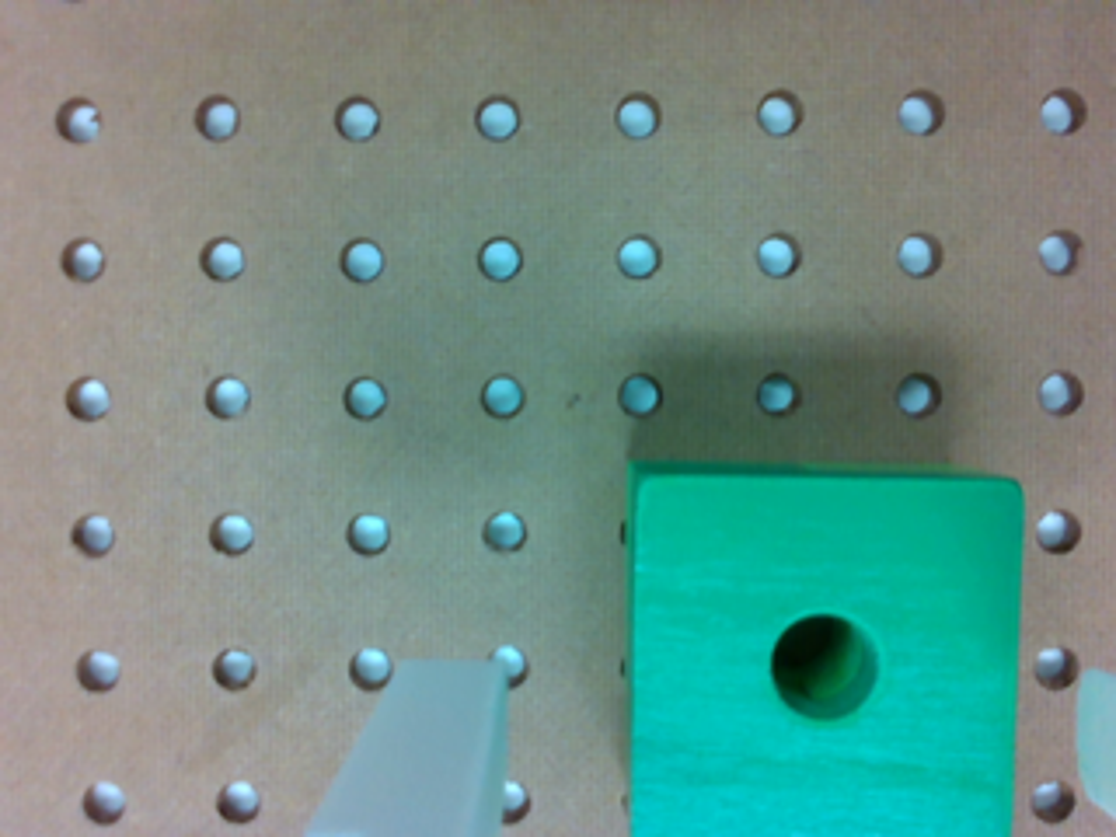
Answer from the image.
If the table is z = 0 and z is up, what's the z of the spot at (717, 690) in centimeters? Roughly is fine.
3 cm

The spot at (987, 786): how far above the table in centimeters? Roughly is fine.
3 cm

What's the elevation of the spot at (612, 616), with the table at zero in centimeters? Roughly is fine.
0 cm

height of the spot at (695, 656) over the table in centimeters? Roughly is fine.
3 cm

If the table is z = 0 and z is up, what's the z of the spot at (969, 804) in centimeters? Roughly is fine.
3 cm

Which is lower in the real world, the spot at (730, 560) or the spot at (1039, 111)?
The spot at (1039, 111)

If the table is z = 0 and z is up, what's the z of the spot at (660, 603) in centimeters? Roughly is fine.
3 cm

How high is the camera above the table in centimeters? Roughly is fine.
20 cm

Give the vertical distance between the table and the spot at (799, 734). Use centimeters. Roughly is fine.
3 cm

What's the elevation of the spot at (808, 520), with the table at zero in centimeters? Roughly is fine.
3 cm

